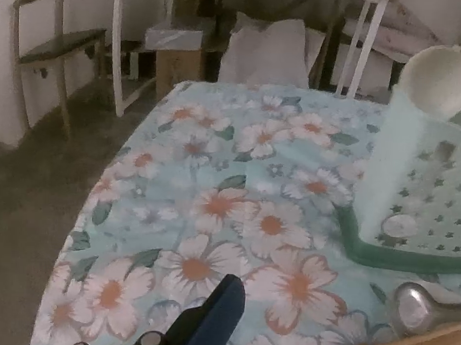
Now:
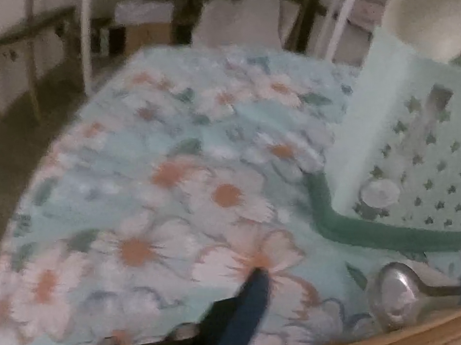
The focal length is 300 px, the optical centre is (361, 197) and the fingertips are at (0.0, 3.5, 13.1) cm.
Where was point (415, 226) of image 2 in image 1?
[429, 252]
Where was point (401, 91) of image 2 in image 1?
[414, 146]
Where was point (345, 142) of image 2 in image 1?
[371, 183]
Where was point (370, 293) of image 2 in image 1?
[389, 307]
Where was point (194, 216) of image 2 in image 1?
[245, 241]
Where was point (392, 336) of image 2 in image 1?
[404, 342]
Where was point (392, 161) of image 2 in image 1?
[408, 200]
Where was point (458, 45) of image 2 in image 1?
out of view
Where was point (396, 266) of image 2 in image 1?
[411, 285]
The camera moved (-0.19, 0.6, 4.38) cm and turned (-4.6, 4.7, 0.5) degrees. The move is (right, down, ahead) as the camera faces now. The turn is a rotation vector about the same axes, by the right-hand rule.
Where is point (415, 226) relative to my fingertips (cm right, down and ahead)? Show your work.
In image 1: (429, 252)
Lens distortion: too large to triangulate
Depth ≈ 22.6 cm
Right of the camera = (x − centre x) × depth ÷ focal length = (415 − 361) × 22.6 ÷ 300 = 4.1 cm
Down from the camera = (y − centre y) × depth ÷ focal length = (226 − 197) × 22.6 ÷ 300 = 2.2 cm
Offset = (right, down, depth) − fingertips = (4.1, 2.2, 22.6) − (0.0, 3.5, 13.1) = (4.1, -1.3, 9.5) cm
Is that point where the fingertips would close? no
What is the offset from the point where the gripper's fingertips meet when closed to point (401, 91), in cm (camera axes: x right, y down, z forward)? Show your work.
In image 1: (414, 146)
Lens distortion: too large to triangulate
Depth ≈ 14.8 cm
Right of the camera ≈ 2.1 cm
Down from the camera ≈ -5.5 cm
Offset = (right, down, depth) − fingertips = (2.1, -5.5, 14.8) − (0.0, 3.5, 13.1) = (2.1, -9.0, 1.7) cm
Is that point where the fingertips would close? no
